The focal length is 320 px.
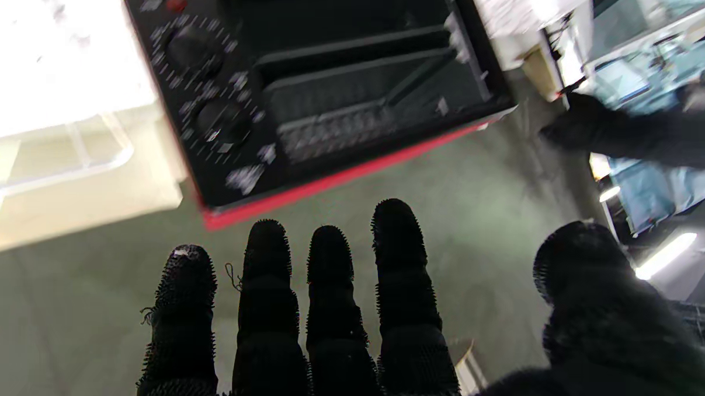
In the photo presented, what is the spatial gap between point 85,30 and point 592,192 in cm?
146.8

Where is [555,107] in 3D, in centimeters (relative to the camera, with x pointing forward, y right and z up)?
(121.5, 75.0, 33.6)

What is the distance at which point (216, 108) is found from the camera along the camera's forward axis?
0.224 m

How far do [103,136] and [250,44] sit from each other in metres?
0.392

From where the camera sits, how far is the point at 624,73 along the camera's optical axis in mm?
2325

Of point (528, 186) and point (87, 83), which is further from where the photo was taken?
point (528, 186)

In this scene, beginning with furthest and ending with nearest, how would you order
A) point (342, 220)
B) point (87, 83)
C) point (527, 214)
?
1. point (527, 214)
2. point (342, 220)
3. point (87, 83)

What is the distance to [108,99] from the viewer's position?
377mm

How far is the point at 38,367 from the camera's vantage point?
0.413m

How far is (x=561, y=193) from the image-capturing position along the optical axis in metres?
1.111

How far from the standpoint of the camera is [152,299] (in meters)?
0.501

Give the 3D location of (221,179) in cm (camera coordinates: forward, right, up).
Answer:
(22.1, -9.2, 1.3)

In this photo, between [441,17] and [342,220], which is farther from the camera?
[342,220]

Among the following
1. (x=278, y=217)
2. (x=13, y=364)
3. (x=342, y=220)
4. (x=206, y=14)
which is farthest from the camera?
(x=342, y=220)

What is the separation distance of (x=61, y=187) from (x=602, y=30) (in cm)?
300.7

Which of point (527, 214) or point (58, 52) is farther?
point (527, 214)

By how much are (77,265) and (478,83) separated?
2.005 feet

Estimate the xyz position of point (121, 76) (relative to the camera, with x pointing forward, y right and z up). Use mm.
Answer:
(342, -256, 135)

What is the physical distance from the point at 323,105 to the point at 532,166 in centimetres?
86.0

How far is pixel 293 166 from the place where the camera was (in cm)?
24.7

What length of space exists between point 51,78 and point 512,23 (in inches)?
30.38

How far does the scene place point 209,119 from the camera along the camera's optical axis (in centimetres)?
22.0

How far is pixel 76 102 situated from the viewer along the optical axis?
355 mm
